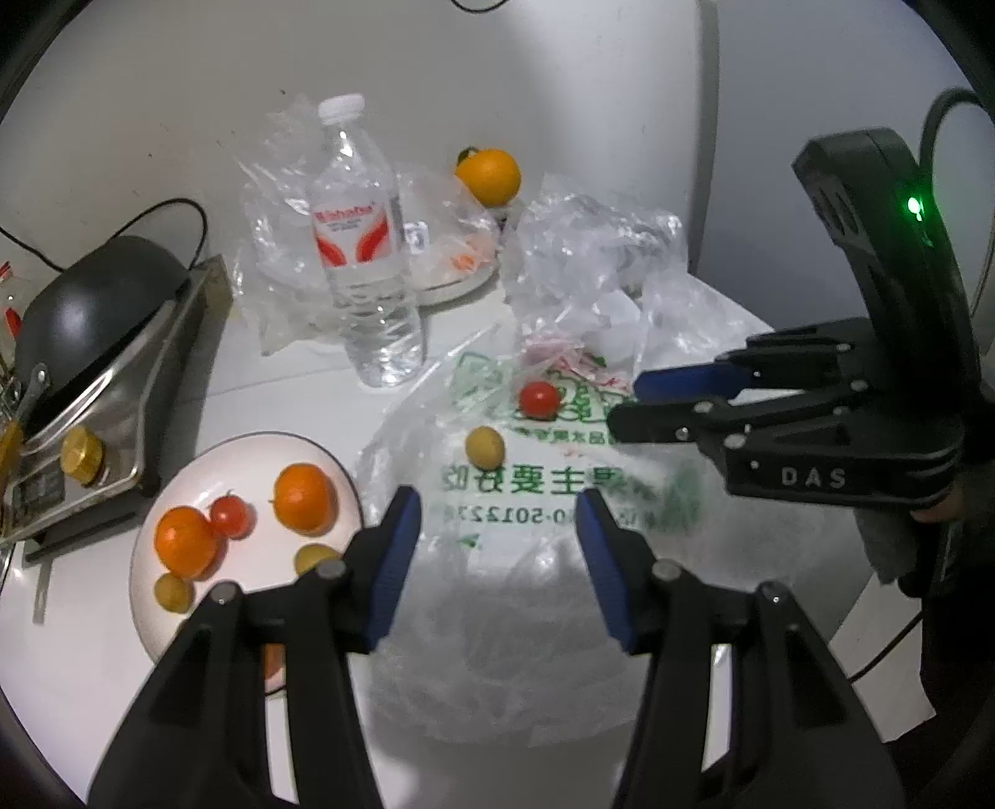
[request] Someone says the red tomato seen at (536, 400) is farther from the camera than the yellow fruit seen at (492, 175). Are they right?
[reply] no
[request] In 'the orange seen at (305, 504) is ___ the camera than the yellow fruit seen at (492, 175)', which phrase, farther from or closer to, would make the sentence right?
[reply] closer to
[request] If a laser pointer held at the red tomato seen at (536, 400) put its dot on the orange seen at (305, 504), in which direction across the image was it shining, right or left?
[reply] left
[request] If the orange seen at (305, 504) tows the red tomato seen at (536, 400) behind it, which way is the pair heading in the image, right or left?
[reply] left
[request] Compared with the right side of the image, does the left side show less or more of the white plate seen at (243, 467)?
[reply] more
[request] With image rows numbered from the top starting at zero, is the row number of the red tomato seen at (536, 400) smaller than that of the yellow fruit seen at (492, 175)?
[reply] no
